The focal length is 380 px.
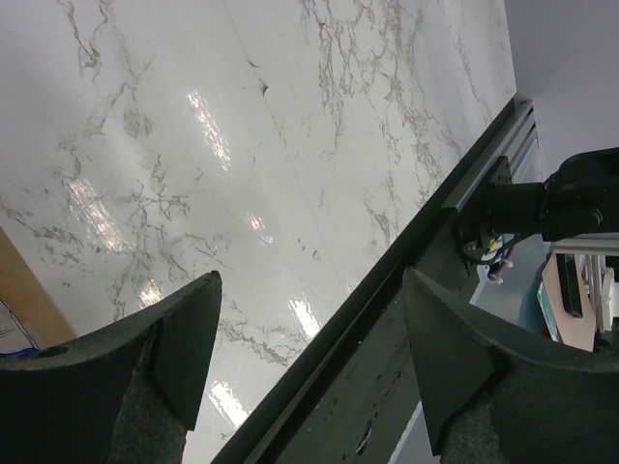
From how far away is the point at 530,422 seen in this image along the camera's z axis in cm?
6.2

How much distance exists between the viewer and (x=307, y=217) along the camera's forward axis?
0.835 feet

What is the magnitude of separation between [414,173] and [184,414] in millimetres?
305

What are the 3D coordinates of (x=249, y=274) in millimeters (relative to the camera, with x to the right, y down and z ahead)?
(-38, 23, 220)

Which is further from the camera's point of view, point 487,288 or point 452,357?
point 487,288

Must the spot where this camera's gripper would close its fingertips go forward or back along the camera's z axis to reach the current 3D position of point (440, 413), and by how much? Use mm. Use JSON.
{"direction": "back", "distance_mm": 45}

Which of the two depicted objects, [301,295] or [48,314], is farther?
[301,295]

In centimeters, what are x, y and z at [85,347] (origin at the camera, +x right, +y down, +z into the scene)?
(-4.7, 2.3, 7.7)

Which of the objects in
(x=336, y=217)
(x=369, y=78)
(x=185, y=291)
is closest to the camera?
(x=185, y=291)

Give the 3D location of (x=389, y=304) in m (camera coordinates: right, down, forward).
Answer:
(0.065, 0.062, 0.330)

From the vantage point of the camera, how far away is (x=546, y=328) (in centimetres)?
68.3

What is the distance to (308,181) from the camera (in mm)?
255

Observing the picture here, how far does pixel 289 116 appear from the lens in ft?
0.79

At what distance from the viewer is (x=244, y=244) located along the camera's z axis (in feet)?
0.71

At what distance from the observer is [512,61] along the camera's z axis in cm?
58.5

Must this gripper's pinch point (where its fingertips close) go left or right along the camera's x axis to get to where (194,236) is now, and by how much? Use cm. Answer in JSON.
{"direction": "left", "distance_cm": 6.0}

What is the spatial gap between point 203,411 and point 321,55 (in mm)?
235

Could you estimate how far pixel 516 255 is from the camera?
59.5cm

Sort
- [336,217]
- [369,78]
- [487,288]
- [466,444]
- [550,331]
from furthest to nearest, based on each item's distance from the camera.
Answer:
[550,331] > [487,288] > [369,78] > [336,217] > [466,444]

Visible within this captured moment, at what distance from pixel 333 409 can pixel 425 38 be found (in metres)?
0.35

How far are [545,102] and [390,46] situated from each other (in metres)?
0.48

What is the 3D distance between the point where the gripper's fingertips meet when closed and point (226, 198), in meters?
0.08

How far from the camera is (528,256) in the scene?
63.9 centimetres

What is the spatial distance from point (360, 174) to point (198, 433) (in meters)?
0.20

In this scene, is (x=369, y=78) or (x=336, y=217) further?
(x=369, y=78)

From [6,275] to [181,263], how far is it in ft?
0.24

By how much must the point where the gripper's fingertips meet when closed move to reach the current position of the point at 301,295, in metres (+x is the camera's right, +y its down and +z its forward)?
(-0.007, 0.022, 0.103)
